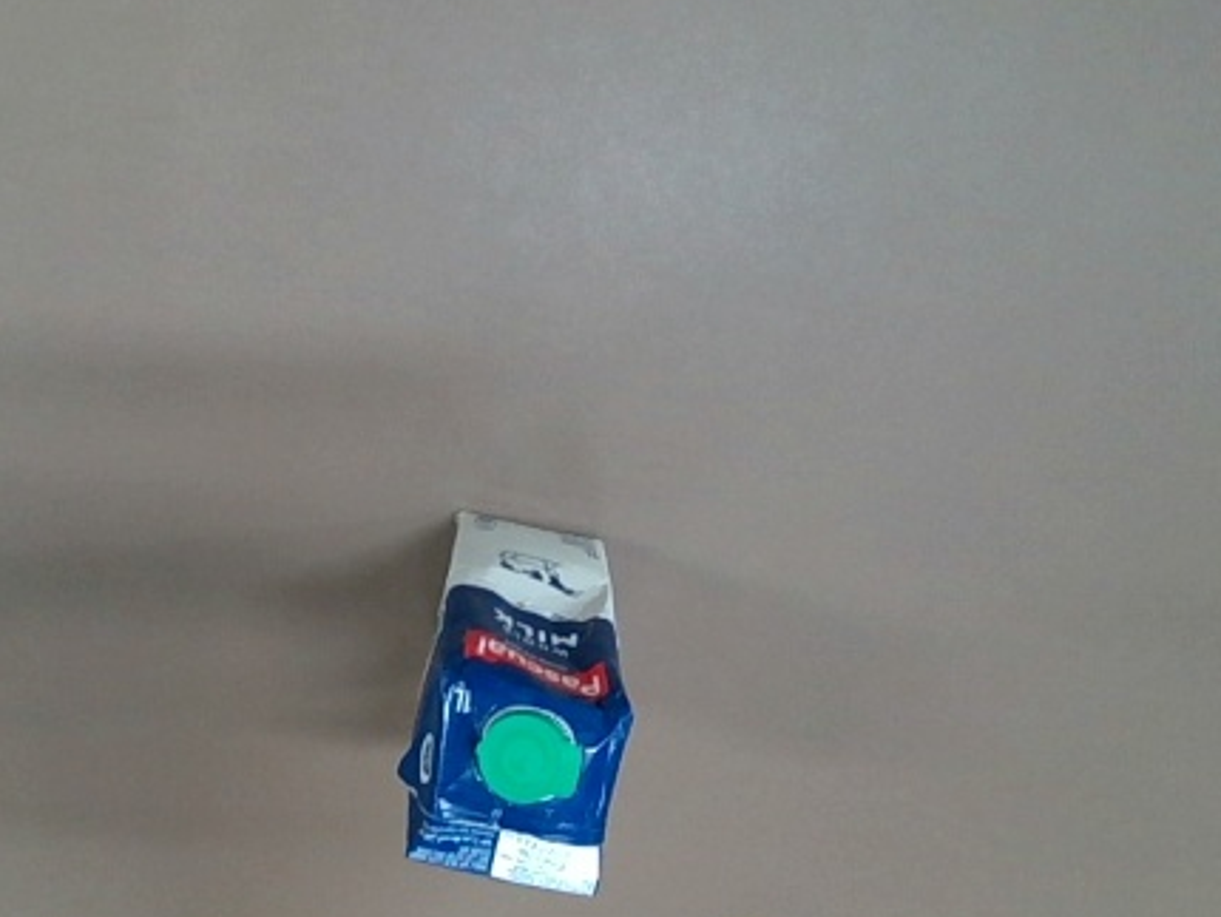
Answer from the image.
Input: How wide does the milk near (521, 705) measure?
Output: It measures about 7.4 centimeters.
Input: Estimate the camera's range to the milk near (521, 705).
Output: It's 38.3 centimeters away.
